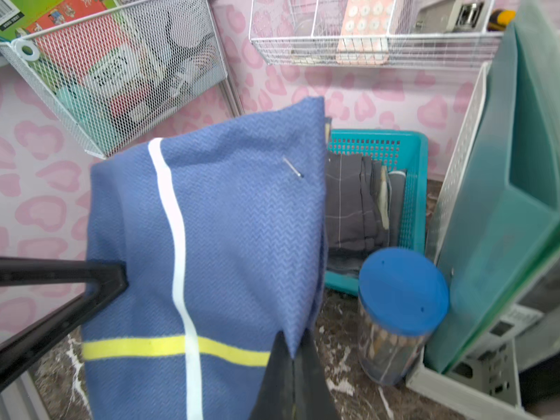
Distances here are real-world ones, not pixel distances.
The spot at (x=71, y=395) is how far from the spot at (x=369, y=131)? Use a full sentence.
The distance from the spot at (x=369, y=131) to the spot at (x=71, y=395) is 72.0 centimetres.
Does this frame include the basket?
yes
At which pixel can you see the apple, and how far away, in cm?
The camera can't see the apple from here.
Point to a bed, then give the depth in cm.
I'd need a view that shows the bed, and this one doesn't.
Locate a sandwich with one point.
I can't see the sandwich here.
is there a blue-lidded jar here
yes
